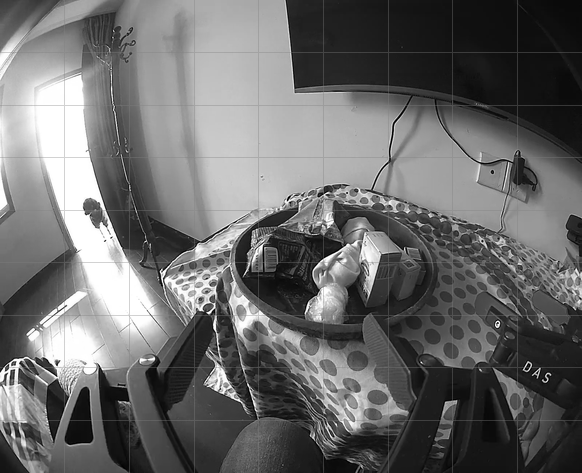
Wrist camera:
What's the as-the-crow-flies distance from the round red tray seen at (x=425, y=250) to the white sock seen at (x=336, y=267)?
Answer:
Looks like 171 mm.
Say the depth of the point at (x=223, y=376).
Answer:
I'd say 746 mm.
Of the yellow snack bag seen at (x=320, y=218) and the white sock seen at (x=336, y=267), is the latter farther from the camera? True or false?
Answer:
False
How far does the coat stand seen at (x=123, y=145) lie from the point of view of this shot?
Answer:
Depth: 902 mm.
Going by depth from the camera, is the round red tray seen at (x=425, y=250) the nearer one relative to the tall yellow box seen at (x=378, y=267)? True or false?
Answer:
False
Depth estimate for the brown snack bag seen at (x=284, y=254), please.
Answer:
Estimated at 313 mm.
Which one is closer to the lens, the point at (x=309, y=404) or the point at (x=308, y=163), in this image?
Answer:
The point at (x=309, y=404) is in front.
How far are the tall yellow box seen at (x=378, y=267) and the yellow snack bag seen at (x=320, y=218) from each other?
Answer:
The distance is about 177 mm.
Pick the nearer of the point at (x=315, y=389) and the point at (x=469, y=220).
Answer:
The point at (x=315, y=389), I think.
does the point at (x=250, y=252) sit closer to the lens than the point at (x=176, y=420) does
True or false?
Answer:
True
